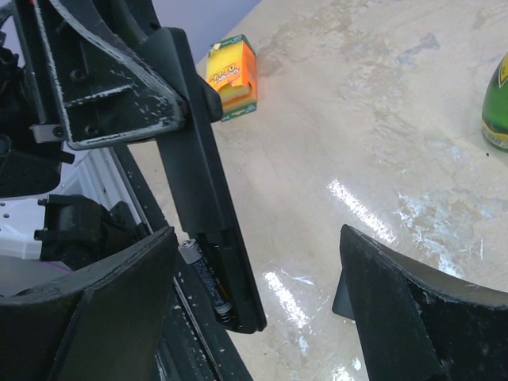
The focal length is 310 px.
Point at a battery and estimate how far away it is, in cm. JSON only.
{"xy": [189, 249], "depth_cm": 15.6}
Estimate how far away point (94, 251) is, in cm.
41.2
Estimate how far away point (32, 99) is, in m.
0.222
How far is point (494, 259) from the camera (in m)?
0.297
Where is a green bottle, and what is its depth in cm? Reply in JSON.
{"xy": [494, 113], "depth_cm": 28.8}
